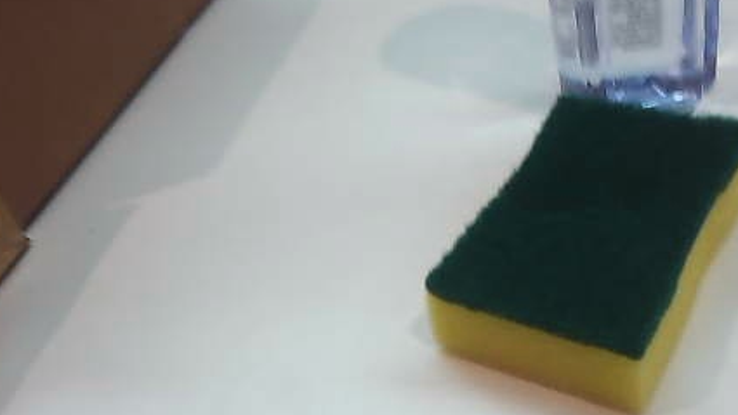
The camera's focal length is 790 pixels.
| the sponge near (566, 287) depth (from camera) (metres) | 0.227 |
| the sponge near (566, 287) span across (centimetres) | 6.8 |
